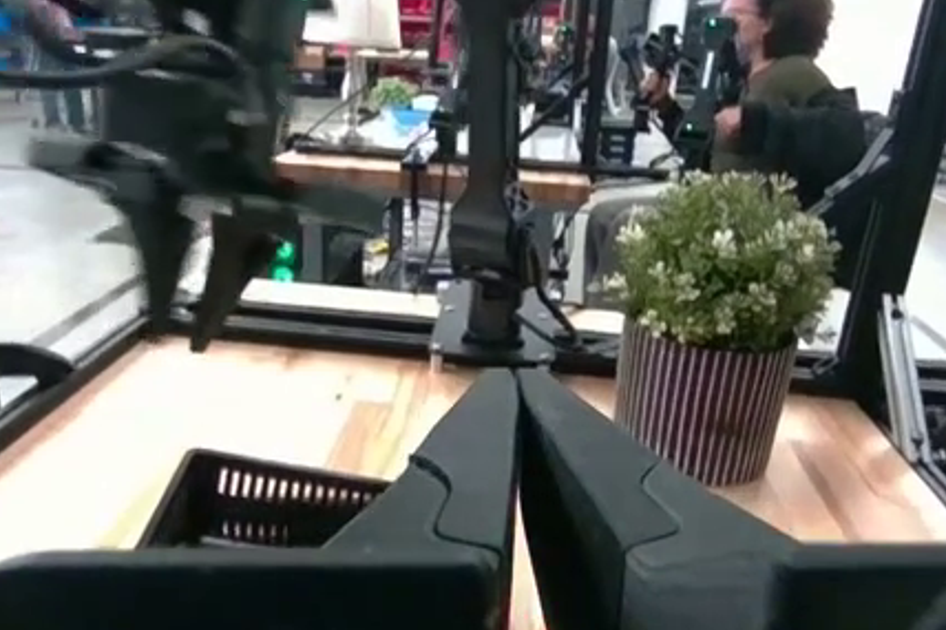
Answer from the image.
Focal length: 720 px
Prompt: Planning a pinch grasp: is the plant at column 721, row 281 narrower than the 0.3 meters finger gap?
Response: yep

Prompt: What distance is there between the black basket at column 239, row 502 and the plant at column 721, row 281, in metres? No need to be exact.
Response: around 0.36 meters

